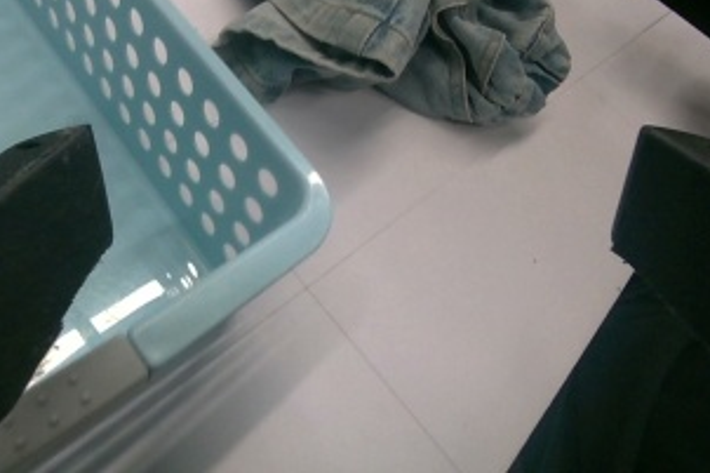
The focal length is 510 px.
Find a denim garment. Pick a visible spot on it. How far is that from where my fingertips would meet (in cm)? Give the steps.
Where the fingertips would meet: pixel (351, 168), depth ≈ 10.8 cm
Denim garment: pixel (407, 10), depth ≈ 22.7 cm
Ahead = object depth - fingertip depth = 22.7 - 10.8 = 11.9 cm
Right of the fingertips ≈ 3.0 cm
Down from the fingertips ≈ -7.6 cm
Total distance = sqrt(ahead^2 + right^2 + down^2) = sqrt(11.9^2 + 3.0^2 + (-7.6)^2) = 14.4 cm
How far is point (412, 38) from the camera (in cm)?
22.6
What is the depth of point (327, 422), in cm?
19.0
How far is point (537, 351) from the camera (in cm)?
24.1
